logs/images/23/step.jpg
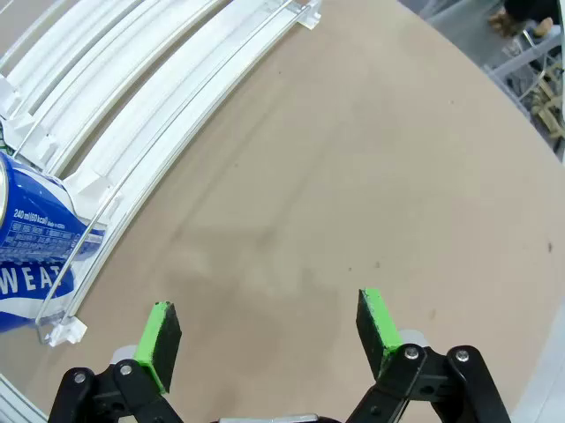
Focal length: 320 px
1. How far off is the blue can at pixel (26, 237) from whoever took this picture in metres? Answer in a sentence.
In camera coordinates, the blue can at pixel (26, 237) has a depth of 0.121 meters.
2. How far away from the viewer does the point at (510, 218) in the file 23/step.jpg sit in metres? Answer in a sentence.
The distance between the camera and the point at (510, 218) in the file 23/step.jpg comes out to 0.313 meters.
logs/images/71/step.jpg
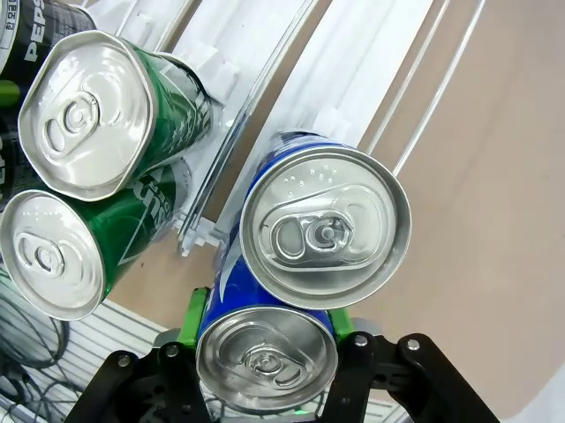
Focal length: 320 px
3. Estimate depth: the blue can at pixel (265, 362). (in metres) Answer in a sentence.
The camera is separated from the blue can at pixel (265, 362) by 0.106 meters.
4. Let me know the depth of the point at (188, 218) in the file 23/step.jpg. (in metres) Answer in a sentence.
The distance between the camera and the point at (188, 218) in the file 23/step.jpg comes out to 0.244 meters.
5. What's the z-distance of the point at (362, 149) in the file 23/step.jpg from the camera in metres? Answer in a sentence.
The point at (362, 149) in the file 23/step.jpg lies at roughly 0.281 meters from the camera.
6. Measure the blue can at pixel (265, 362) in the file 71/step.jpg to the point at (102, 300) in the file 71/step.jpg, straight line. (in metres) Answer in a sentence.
The blue can at pixel (265, 362) in the file 71/step.jpg and the point at (102, 300) in the file 71/step.jpg are 0.062 meters apart.
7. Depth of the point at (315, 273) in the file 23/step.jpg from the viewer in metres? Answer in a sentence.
The point at (315, 273) in the file 23/step.jpg appears at a camera distance of 0.258 meters.
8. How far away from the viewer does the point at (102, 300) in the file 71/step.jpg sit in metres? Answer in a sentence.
The z-distance from the camera to the point at (102, 300) in the file 71/step.jpg is 0.099 meters.
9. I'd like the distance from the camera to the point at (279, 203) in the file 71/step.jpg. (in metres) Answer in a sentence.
Seen from the camera, the point at (279, 203) in the file 71/step.jpg lies at a depth of 0.091 meters.
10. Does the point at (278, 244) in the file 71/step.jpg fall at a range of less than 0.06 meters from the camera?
No
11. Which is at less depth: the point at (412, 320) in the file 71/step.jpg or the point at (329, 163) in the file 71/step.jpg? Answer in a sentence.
Of the point at (412, 320) in the file 71/step.jpg and the point at (329, 163) in the file 71/step.jpg, the one in front from the camera's view is the point at (329, 163) in the file 71/step.jpg.
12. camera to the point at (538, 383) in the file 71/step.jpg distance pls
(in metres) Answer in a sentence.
The distance between the lens and the point at (538, 383) in the file 71/step.jpg is 0.340 meters.
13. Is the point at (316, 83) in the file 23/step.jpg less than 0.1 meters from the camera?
No
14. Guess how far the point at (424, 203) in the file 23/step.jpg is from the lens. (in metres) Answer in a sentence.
The range from the camera to the point at (424, 203) in the file 23/step.jpg is 0.287 meters.
